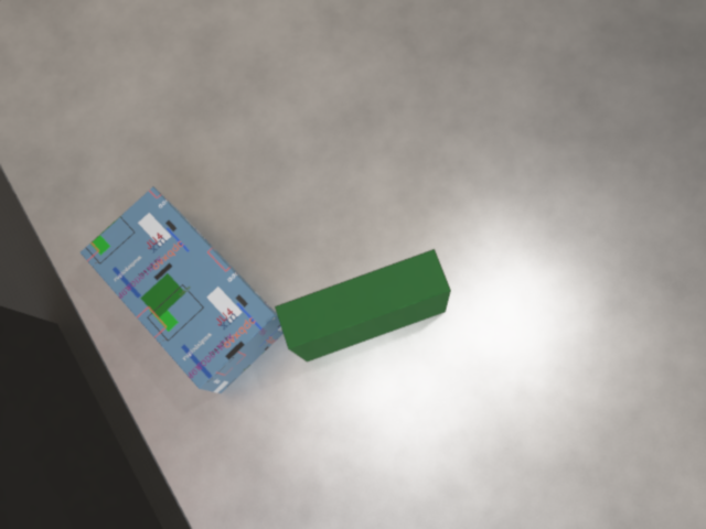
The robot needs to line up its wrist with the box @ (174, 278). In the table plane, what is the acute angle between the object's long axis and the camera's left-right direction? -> ~46 deg
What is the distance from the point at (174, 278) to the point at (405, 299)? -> ~17.9cm
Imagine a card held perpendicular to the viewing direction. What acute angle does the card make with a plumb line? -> ~74 deg
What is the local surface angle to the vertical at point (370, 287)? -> ~90 deg
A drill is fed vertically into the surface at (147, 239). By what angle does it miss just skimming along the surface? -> ~90 deg
